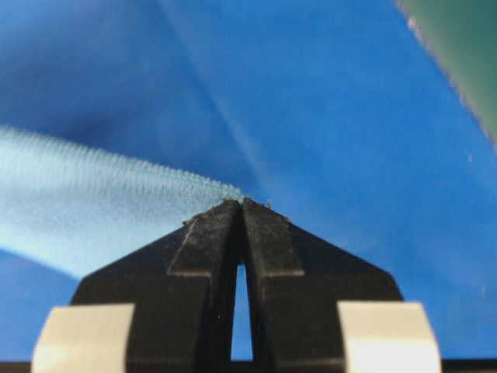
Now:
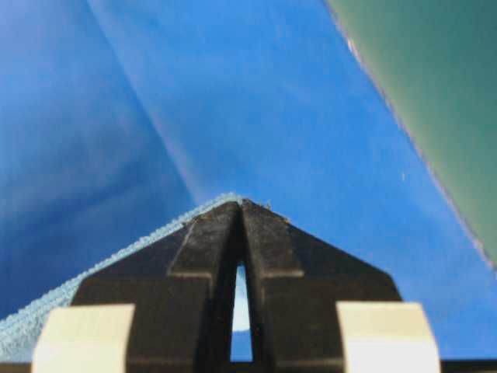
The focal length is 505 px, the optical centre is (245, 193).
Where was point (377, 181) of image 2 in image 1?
[441, 162]
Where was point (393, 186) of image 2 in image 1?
[458, 166]
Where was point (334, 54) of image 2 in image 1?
[395, 36]
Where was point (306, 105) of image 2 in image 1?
[367, 87]
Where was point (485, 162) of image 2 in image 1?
out of view
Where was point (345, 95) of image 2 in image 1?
[407, 76]
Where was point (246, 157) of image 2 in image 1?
[308, 139]
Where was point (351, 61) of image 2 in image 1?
[413, 42]
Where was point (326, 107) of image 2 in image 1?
[388, 89]
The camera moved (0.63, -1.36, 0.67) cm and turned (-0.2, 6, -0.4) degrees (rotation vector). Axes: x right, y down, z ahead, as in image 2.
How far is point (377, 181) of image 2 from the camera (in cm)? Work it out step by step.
Same point in image 1: (441, 162)
Lens distortion: small
Without the rotation = (441, 162) rotated by (0.2, -6, 0.4) degrees = (383, 162)
Parallax in y = 162 - 181 = -19 px
Pixels from centre = 162 - 193 = -31 px
Depth = (focal length · move down - pixels from centre · move ahead) / parallax = (505 · (-1.36) - (-31) · 0.67) / (-19) = (-686.8 - (-20.77)) / (-19) = -666.03 / (-19) = 35.1 cm
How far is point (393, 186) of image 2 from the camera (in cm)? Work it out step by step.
Same point in image 1: (458, 166)
Lens distortion: small
Without the rotation = (458, 166) rotated by (0.2, -6, 0.4) degrees = (398, 167)
Parallax in y = 167 - 186 = -19 px
Pixels from centre = 167 - 193 = -26 px
Depth = (focal length · move down - pixels from centre · move ahead) / parallax = (505 · (-1.36) - (-26) · 0.67) / (-19) = (-686.8 - (-17.42)) / (-19) = -669.38 / (-19) = 35.2 cm
